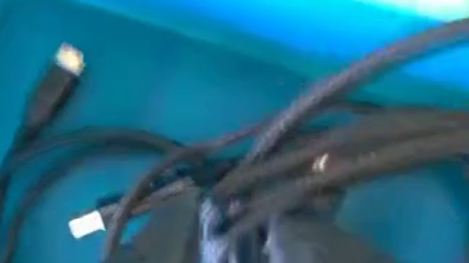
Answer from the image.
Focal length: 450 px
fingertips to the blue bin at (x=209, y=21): 9 centimeters
